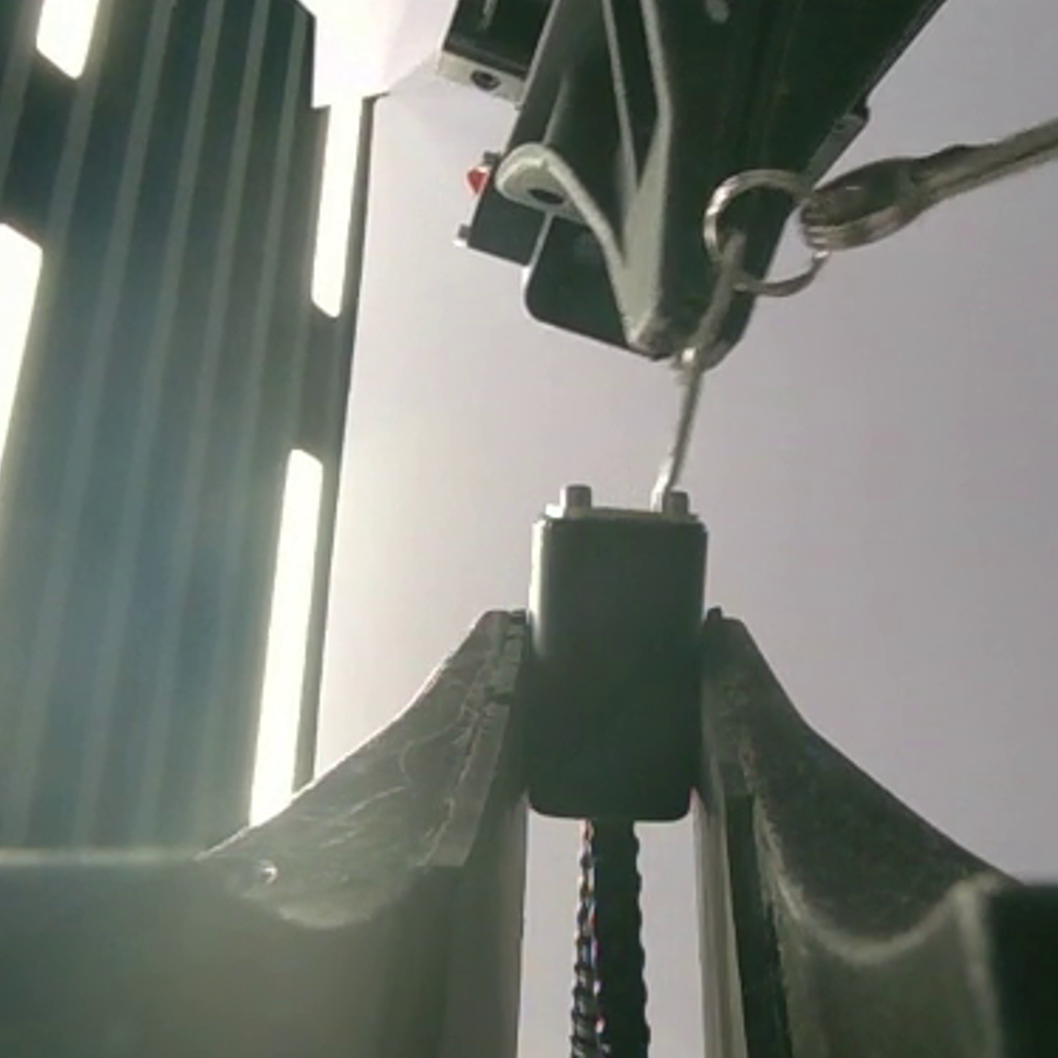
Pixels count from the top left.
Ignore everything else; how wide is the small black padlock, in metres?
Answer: 0.017
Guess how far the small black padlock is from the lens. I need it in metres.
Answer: 0.127
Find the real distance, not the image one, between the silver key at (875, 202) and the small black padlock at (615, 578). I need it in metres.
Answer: 0.059
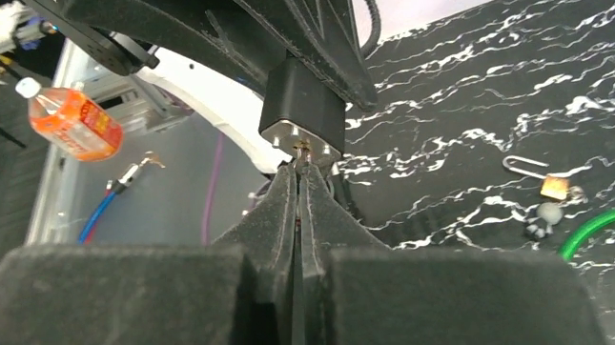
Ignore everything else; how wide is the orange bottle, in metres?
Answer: 0.103
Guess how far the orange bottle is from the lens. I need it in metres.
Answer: 0.706
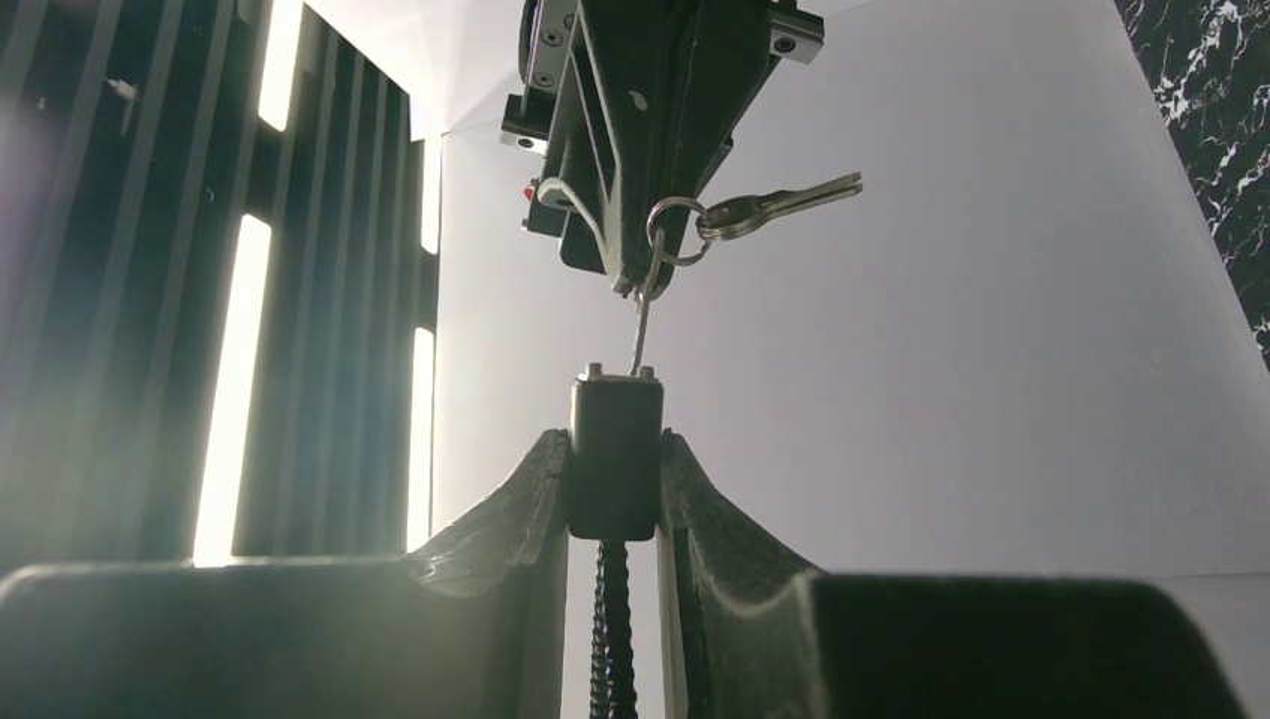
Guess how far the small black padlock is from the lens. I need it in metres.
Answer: 0.128
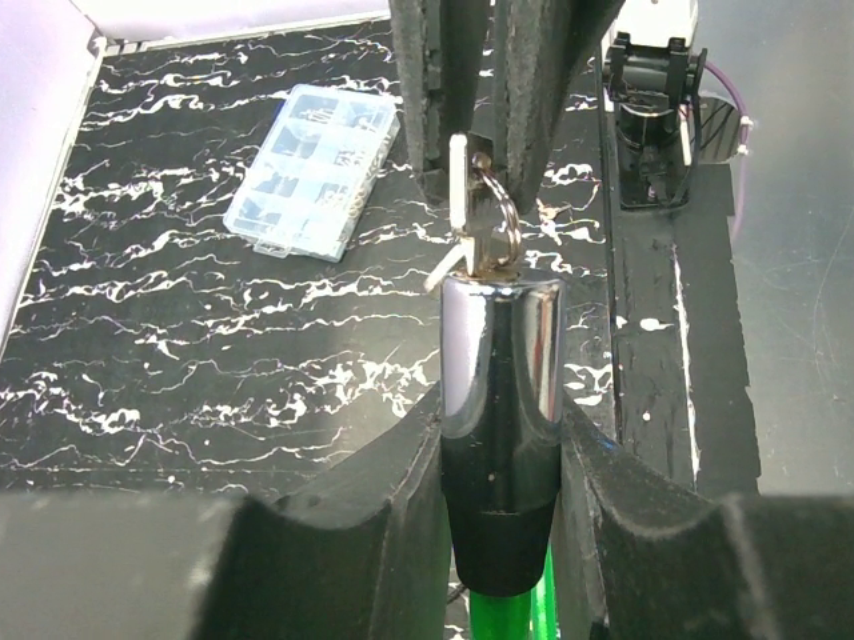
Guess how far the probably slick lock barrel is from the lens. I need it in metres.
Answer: 0.091
